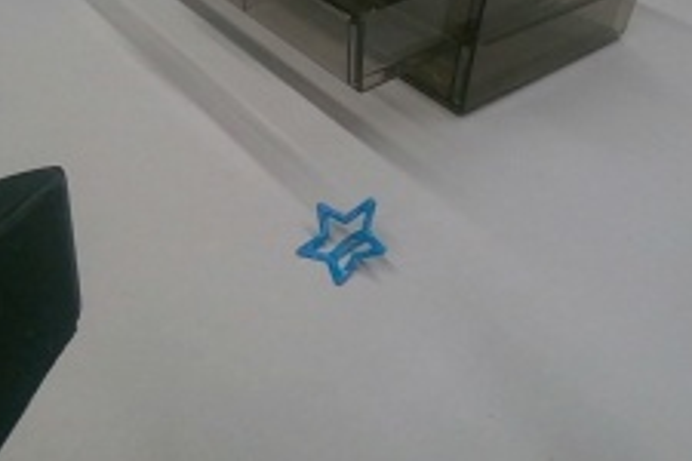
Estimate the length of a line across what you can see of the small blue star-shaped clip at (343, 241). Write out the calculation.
Physical size ≈ 2.6 cm
Edge pixels: (299, 250), (374, 235)
Size in pixels = √((374 − 299)² + (250 − 235)²) = 76 px
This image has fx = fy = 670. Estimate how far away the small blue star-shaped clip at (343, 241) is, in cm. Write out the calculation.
Distance from the camera = focal length × physical size / size in pixels = 670 × 2.6 / 76 = 22.9 cm
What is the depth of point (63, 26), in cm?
35.1
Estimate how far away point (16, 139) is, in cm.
27.3
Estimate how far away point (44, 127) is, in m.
0.280
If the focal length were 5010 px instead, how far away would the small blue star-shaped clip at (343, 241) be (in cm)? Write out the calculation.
Distance from the camera = focal length × physical size / size in pixels = 5010 × 2.6 / 76 = 171.4 cm
